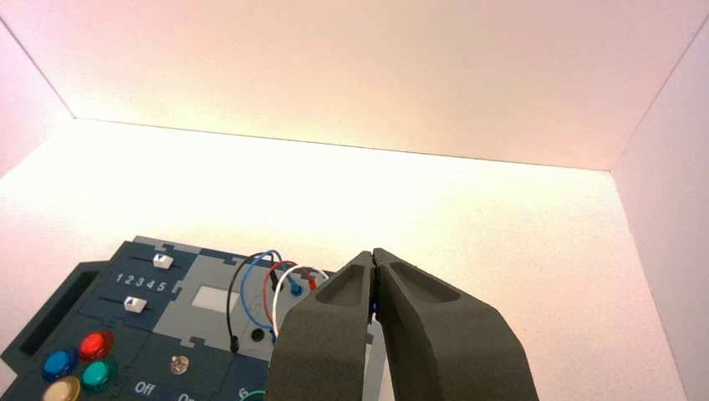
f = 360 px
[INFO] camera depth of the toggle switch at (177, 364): 35.2 cm.
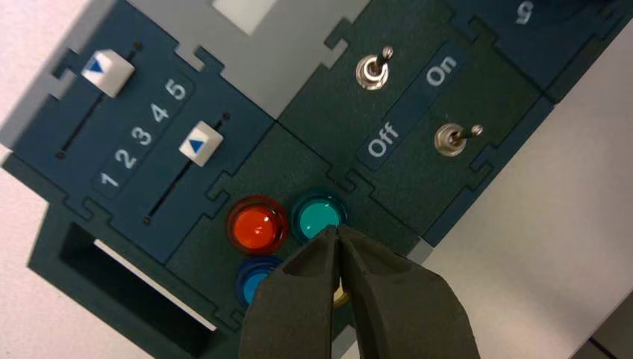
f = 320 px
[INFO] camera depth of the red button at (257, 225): 16.5 cm.
